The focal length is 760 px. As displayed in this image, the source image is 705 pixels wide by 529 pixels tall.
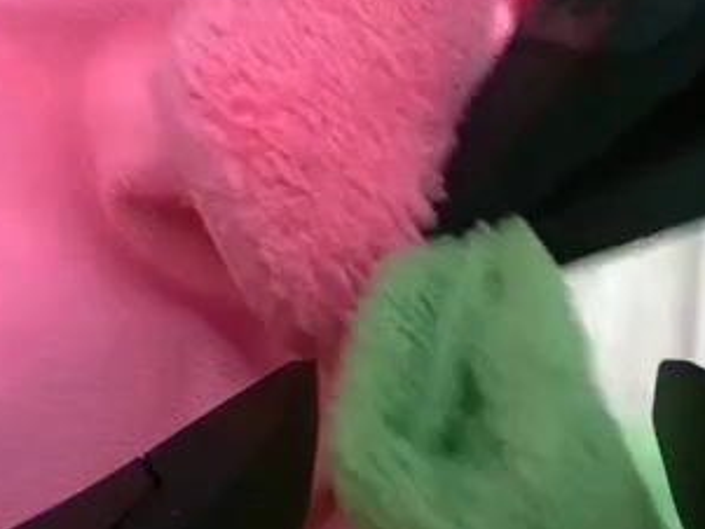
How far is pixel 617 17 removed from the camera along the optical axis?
0.09 metres

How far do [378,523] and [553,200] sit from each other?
46 millimetres

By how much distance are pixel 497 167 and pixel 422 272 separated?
0.02 metres

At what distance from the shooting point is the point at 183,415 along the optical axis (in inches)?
5.76

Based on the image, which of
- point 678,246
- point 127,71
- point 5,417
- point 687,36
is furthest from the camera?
point 678,246

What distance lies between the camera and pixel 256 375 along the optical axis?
6.23 inches

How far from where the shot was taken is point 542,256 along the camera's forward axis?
0.10 metres

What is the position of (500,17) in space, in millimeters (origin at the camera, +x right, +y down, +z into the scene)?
(22, -37, 112)

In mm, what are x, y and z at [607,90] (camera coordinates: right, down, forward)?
(31, -21, 90)

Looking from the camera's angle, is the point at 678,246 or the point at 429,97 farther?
the point at 678,246

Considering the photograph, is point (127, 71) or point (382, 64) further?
point (127, 71)

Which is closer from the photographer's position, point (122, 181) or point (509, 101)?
point (509, 101)

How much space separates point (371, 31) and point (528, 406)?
0.06 m

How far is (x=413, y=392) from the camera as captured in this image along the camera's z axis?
86 mm

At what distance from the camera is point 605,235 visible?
0.328 ft

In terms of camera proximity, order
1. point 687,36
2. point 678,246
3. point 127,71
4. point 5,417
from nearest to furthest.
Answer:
point 687,36
point 5,417
point 127,71
point 678,246

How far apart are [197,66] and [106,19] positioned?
72 millimetres

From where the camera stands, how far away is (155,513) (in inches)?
2.55

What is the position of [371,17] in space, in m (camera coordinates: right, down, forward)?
(0.003, -0.035, 0.107)

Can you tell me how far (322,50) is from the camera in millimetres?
105

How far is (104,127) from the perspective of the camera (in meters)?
0.15

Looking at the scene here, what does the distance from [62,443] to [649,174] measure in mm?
102

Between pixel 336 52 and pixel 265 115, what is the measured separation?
0.045 feet
